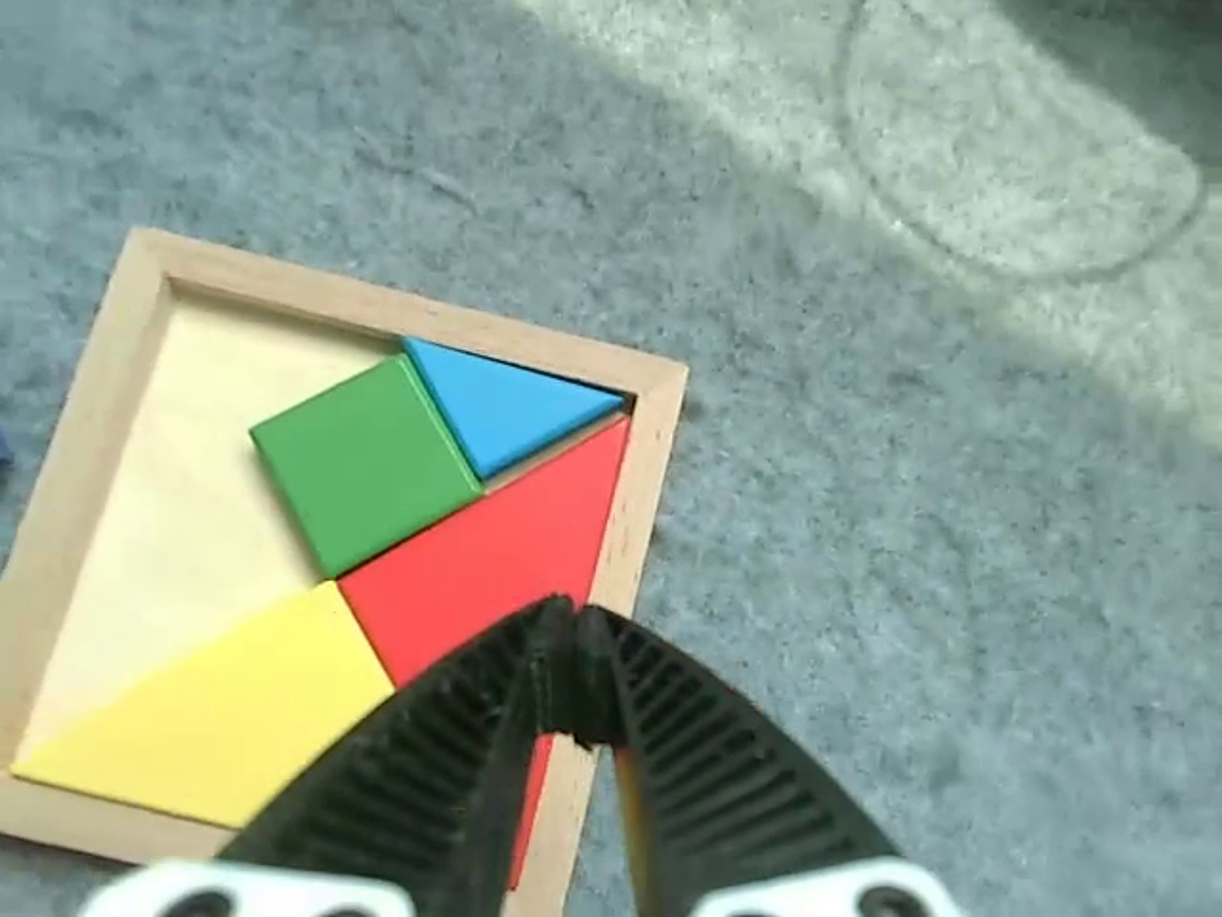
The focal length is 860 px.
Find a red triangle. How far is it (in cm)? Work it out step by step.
Location: (501, 554)
Edge pixels: (371, 640), (610, 505)
Size in the image = √((610 − 371)² + (640 − 505)²) = 274 px
Physical size ≈ 5.4 cm
Distance from the camera = focal length × physical size ÷ size in the image = 860 × 5.4 ÷ 274 = 16.9 cm
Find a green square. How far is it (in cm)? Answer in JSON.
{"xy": [365, 465], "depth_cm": 17.4}
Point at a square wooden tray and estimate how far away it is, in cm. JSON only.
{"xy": [663, 409], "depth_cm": 18.1}
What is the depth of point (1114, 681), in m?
0.186
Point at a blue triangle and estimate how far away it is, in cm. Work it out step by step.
Location: (501, 402)
Edge pixels: (486, 481), (516, 368)
Size in the image = √((516 − 486)² + (481 − 368)²) = 117 px
Physical size ≈ 2.4 cm
Distance from the camera = focal length × physical size ÷ size in the image = 860 × 2.4 ÷ 117 = 17.6 cm
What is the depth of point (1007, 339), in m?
0.199
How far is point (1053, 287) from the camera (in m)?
0.202
